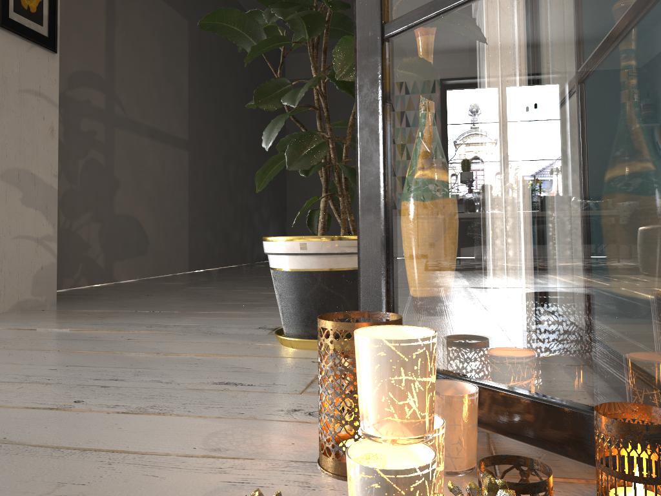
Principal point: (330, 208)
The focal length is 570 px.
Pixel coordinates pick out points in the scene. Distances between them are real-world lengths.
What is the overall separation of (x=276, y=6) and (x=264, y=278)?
9.29ft

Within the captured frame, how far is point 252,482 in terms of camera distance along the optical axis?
26.8 inches

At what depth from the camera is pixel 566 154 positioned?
0.73 meters

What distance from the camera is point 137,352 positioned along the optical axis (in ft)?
4.85

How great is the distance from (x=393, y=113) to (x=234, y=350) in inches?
31.6

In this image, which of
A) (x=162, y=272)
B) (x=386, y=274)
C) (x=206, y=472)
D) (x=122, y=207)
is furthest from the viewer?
(x=162, y=272)

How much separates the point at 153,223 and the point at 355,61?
12.2ft

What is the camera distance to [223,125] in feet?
19.6

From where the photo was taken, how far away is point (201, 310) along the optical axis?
7.58 feet

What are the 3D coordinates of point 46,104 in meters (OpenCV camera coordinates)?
(-1.32, -0.48, 2.64)

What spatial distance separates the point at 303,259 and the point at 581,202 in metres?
0.86

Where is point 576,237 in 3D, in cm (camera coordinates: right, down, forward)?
(31, 4, 72)

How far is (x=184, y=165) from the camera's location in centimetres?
504

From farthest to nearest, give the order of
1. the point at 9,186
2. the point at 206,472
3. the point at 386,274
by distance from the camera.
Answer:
the point at 9,186 > the point at 386,274 > the point at 206,472

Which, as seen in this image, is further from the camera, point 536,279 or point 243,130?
point 243,130

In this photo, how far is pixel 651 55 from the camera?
2.12ft

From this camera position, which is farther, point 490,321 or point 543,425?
point 490,321

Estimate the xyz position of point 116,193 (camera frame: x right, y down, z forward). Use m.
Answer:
(-1.49, -0.11, 3.98)

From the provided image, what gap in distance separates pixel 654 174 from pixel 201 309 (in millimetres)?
2007

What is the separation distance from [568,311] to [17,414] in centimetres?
89

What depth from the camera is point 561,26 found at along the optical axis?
2.43ft

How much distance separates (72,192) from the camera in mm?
3510
